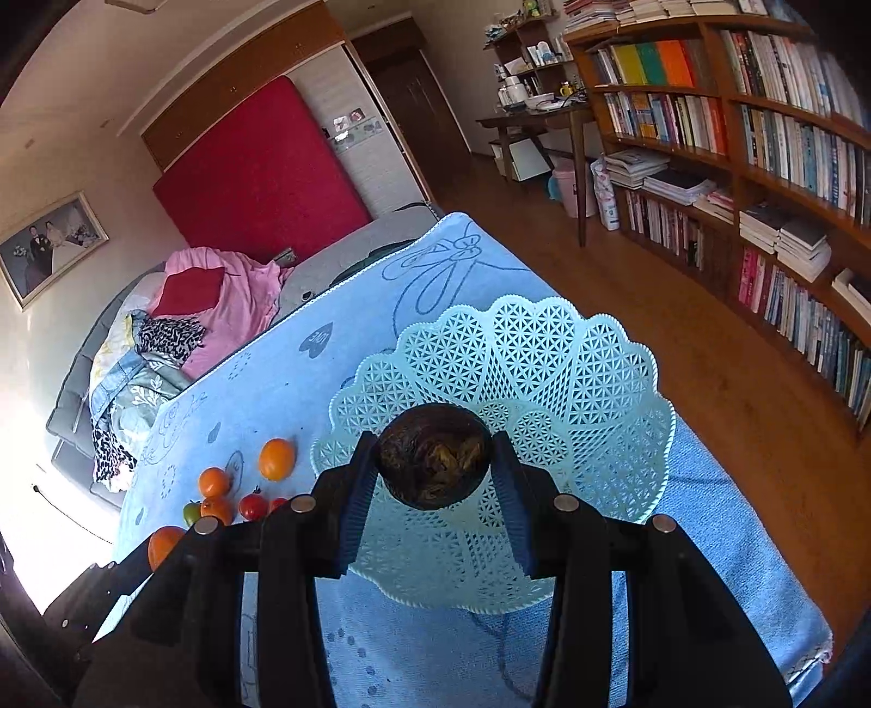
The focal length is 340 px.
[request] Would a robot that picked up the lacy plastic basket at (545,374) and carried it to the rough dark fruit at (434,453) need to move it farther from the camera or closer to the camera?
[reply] closer
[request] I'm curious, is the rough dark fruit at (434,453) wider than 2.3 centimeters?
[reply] yes
